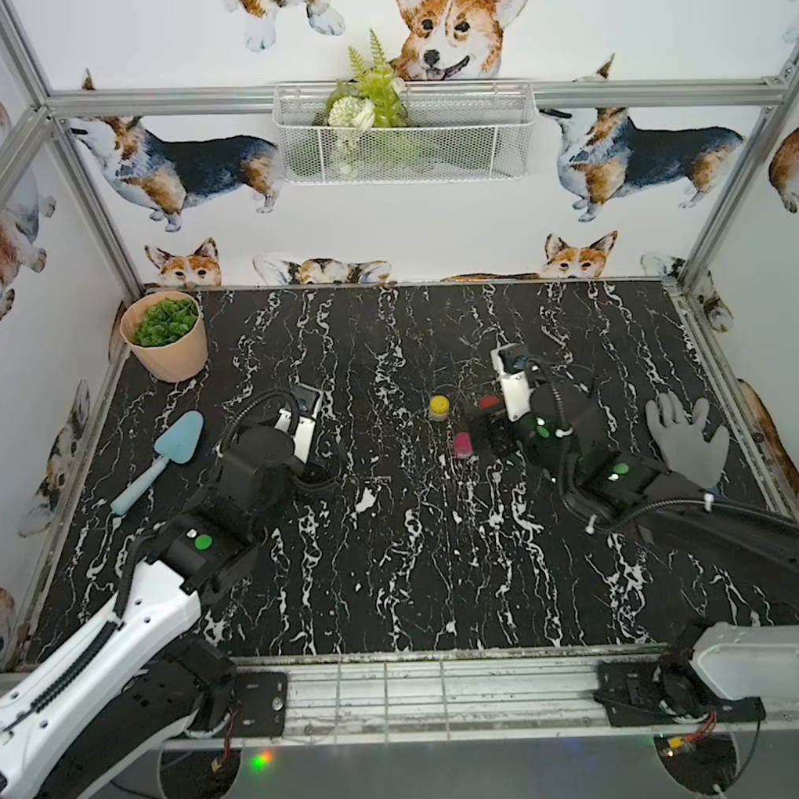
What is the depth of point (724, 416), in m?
1.035
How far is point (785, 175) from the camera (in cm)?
99.2
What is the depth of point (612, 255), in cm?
124.1
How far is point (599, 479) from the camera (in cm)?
62.3
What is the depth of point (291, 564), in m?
0.871
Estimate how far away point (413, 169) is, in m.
1.100
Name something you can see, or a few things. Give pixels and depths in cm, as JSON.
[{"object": "green fern plant", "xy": [377, 97], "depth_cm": 84.1}, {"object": "grey rubber glove", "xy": [695, 457], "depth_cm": 96.6}, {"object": "beige pot with green plant", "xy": [164, 331], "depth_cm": 101.5}]
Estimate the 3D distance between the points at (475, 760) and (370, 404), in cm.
54.0
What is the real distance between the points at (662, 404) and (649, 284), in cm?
32.2
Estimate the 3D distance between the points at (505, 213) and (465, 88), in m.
0.293
